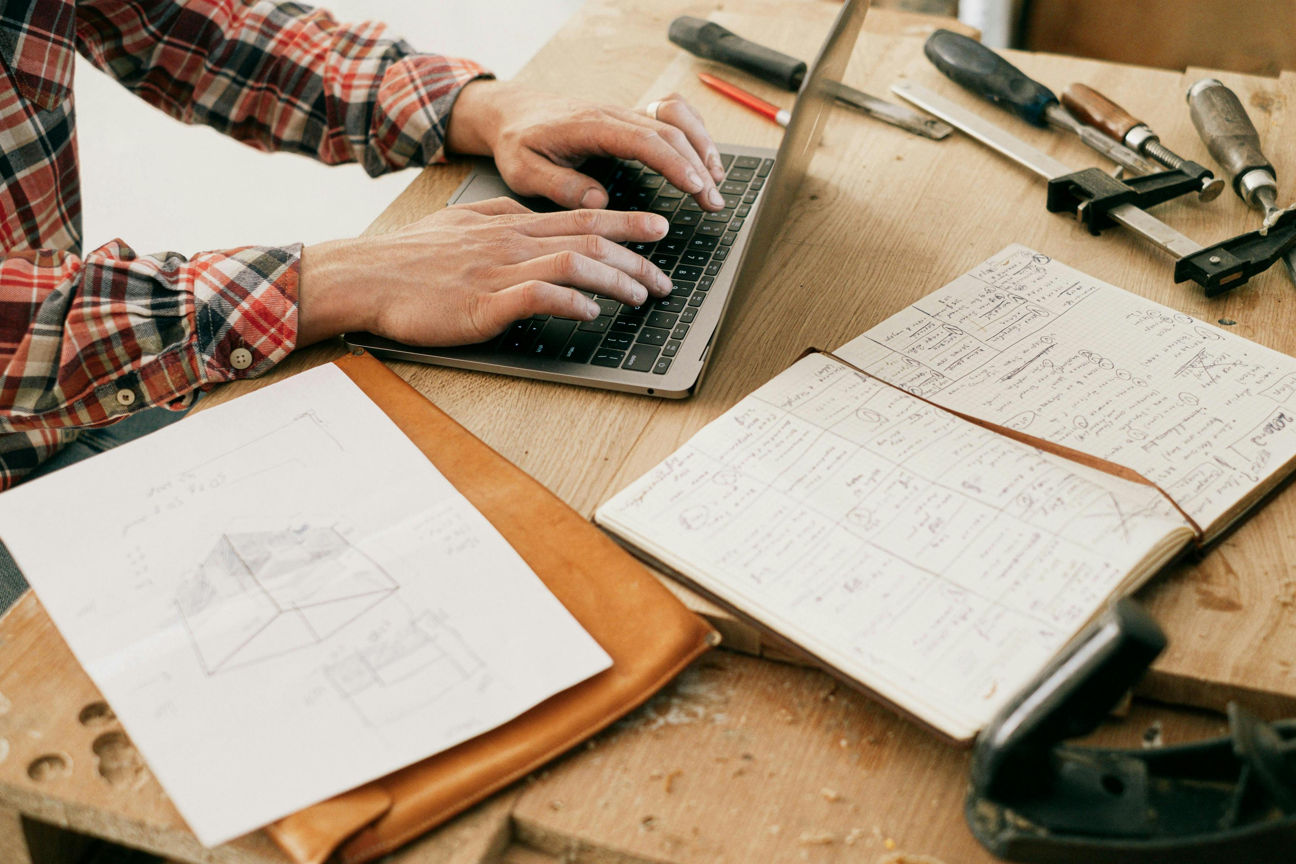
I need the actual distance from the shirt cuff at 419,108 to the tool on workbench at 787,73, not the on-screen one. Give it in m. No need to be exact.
0.25
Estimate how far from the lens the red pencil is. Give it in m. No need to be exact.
0.87
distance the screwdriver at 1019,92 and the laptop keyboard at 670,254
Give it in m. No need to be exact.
0.28
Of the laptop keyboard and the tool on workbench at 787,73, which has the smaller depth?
laptop keyboard
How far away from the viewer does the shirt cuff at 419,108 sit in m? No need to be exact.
0.82
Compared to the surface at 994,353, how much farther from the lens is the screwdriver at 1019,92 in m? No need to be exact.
0.18
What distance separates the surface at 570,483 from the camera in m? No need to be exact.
0.60
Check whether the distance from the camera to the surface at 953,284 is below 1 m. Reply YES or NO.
YES
